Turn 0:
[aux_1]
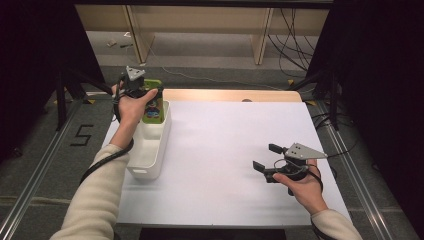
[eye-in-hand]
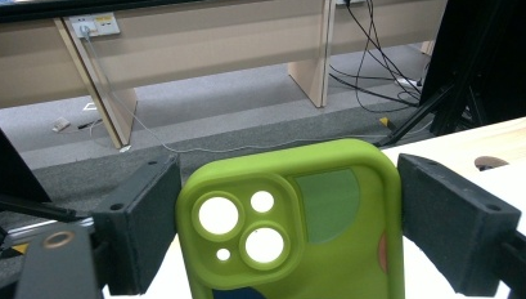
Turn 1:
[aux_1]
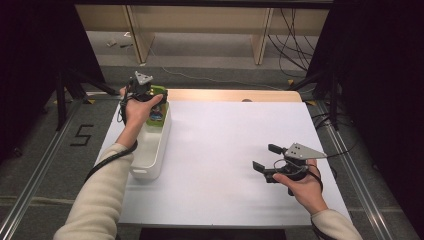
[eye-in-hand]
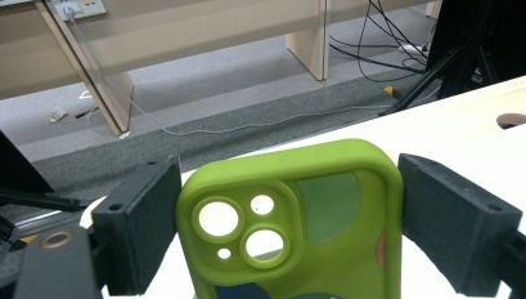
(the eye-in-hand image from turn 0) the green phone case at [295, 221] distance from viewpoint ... 0.09 m
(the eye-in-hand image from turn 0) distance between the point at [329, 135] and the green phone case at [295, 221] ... 1.48 m
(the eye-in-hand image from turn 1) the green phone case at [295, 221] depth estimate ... 0.09 m
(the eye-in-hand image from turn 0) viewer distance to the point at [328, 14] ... 1.41 m
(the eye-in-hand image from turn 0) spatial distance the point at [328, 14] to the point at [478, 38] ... 0.66 m
